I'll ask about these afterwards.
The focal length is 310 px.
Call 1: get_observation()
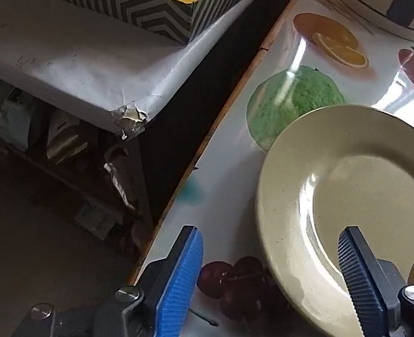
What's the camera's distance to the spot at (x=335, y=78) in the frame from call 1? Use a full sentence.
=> In camera coordinates, the spot at (x=335, y=78) in the frame from call 1 has a depth of 21.6cm.
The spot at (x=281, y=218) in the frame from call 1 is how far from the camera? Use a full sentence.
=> The camera sees the spot at (x=281, y=218) in the frame from call 1 at a depth of 13.9cm.
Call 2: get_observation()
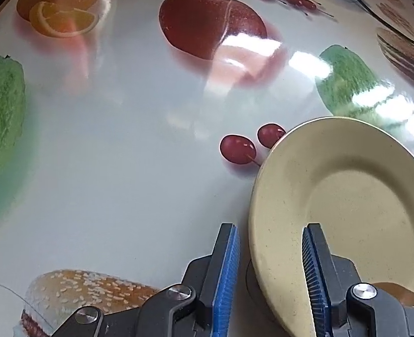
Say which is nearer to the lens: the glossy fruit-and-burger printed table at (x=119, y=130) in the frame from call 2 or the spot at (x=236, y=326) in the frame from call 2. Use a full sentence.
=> When the glossy fruit-and-burger printed table at (x=119, y=130) in the frame from call 2 and the spot at (x=236, y=326) in the frame from call 2 are compared by distance to the camera, the closer is the spot at (x=236, y=326) in the frame from call 2.
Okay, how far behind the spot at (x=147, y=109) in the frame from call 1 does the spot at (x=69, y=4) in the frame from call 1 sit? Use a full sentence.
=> Along the viewing axis, the spot at (x=69, y=4) in the frame from call 1 lies beyond the spot at (x=147, y=109) in the frame from call 1 by 5.3cm.
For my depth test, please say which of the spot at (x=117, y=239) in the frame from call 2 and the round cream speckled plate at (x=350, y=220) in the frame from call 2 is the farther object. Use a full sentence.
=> Out of the spot at (x=117, y=239) in the frame from call 2 and the round cream speckled plate at (x=350, y=220) in the frame from call 2, the one further from the camera is the round cream speckled plate at (x=350, y=220) in the frame from call 2.
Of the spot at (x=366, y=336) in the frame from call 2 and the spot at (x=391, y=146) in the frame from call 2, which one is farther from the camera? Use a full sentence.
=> For the spot at (x=391, y=146) in the frame from call 2 versus the spot at (x=366, y=336) in the frame from call 2, the deeper object is the spot at (x=391, y=146) in the frame from call 2.
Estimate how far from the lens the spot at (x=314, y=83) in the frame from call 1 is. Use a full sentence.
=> The spot at (x=314, y=83) in the frame from call 1 has a depth from the camera of 20.9cm.
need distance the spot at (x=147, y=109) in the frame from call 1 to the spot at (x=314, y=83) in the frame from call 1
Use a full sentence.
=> The straight-line distance between the spot at (x=147, y=109) in the frame from call 1 and the spot at (x=314, y=83) in the frame from call 1 is 12.0cm.
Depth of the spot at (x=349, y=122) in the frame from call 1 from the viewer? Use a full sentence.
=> The distance between the camera and the spot at (x=349, y=122) in the frame from call 1 comes out to 17.3cm.
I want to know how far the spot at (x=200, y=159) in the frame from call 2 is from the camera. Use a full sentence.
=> From where the picture was taken, the spot at (x=200, y=159) in the frame from call 2 is about 16.2cm away.
